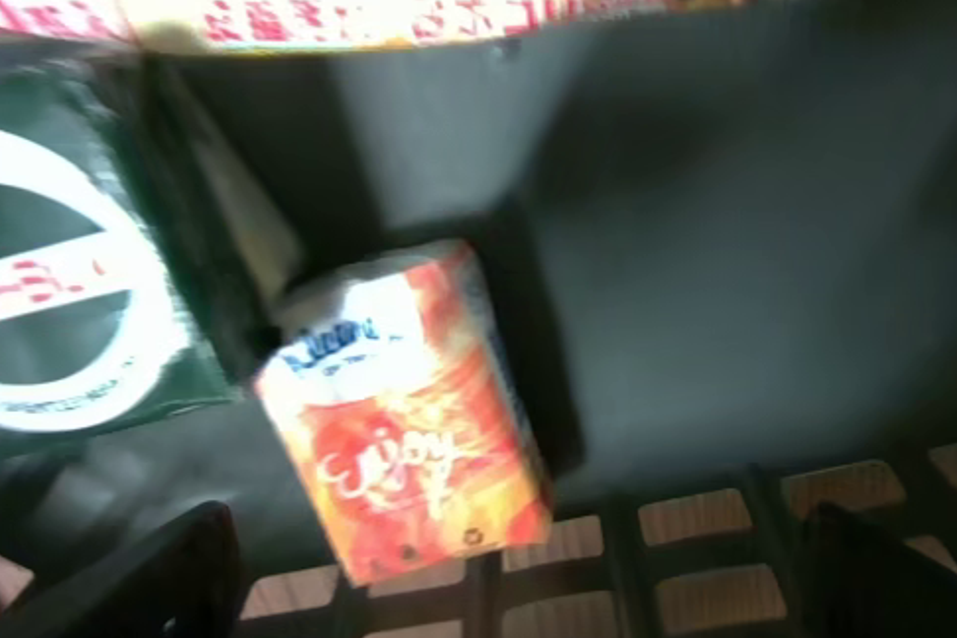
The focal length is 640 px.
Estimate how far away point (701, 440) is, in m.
0.171
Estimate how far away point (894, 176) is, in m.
0.146
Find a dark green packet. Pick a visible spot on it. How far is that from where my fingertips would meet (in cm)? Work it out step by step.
Where the fingertips would meet: at (504, 541), depth ≈ 9.5 cm
Dark green packet: at (75, 323), depth ≈ 11.0 cm
Ahead = object depth - fingertip depth = 11.0 - 9.5 = 1.5 cm
Right of the fingertips ≈ -7.5 cm
Down from the fingertips ≈ -3.2 cm
Straight-line distance = √(ahead² + right² + down²) = √(1.5² + (-7.5)² + (-3.2)²) = 8.3 cm
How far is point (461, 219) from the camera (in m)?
0.152
